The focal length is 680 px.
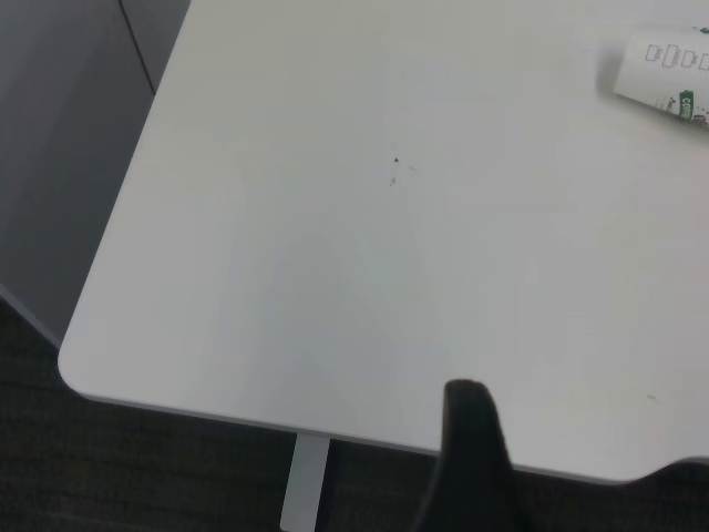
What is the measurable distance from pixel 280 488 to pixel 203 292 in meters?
0.846

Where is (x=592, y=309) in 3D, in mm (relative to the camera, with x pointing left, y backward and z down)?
(-171, -508, 27)

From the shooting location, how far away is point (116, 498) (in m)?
1.267

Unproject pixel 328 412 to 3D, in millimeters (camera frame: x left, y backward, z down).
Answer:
(24, -475, 97)

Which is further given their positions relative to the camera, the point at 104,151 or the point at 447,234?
the point at 104,151

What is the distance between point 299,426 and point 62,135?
0.666 m

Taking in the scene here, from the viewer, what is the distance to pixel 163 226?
21.28 inches

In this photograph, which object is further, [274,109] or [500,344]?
[274,109]

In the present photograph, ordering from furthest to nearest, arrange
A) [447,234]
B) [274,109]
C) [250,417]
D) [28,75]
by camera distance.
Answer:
[28,75], [274,109], [447,234], [250,417]

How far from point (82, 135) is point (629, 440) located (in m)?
0.850

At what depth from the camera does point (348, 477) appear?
1276 millimetres

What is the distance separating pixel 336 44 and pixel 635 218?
302 mm

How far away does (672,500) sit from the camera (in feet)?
4.042

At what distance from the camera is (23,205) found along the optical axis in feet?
2.894

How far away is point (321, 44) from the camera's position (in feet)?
2.039

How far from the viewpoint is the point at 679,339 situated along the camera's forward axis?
0.497 metres

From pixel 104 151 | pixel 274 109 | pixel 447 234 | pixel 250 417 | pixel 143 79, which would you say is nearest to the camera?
pixel 250 417

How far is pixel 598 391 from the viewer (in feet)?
1.577

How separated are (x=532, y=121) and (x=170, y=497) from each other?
1.006 metres

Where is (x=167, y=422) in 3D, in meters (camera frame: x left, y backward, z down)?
(0.378, -1.329, 0.290)

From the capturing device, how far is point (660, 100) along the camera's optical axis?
56.8cm

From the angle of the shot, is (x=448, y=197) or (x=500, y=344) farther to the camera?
(x=448, y=197)
